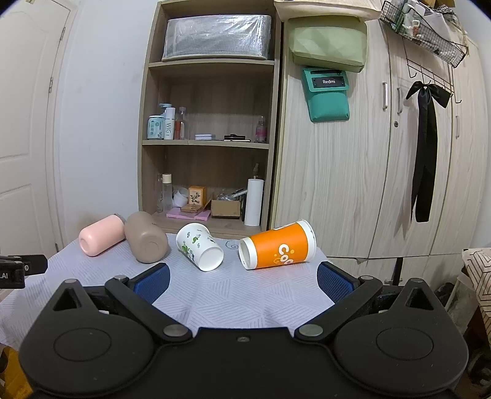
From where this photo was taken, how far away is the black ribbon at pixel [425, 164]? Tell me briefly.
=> 0.545 metres, roughly.
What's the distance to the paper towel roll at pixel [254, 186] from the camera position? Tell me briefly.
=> Roughly 0.835 metres from the viewpoint.
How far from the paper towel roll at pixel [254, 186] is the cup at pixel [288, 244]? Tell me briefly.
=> Estimated: 0.450 metres.
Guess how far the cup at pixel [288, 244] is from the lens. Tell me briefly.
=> About 0.415 metres.
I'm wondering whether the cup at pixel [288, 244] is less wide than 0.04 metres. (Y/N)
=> N
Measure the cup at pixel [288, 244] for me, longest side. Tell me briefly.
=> Probably 0.151 metres.
